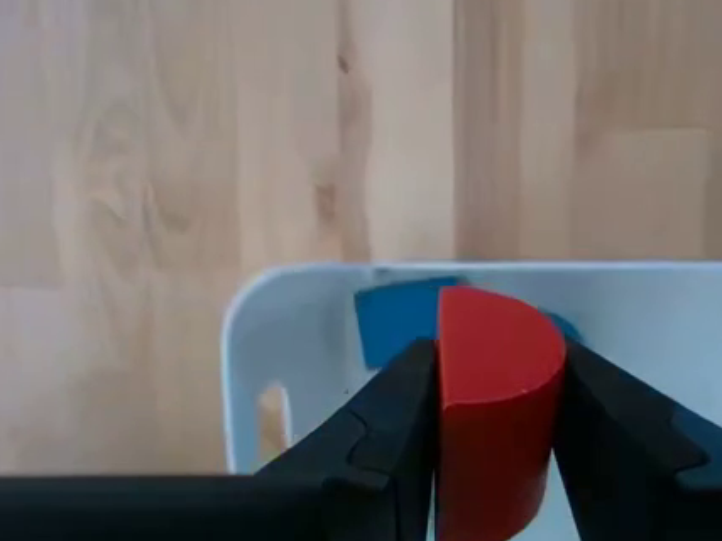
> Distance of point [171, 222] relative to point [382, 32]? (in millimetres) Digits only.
123
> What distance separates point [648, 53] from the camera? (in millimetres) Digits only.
188
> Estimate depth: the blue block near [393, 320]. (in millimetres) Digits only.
206
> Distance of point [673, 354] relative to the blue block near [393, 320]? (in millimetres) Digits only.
108
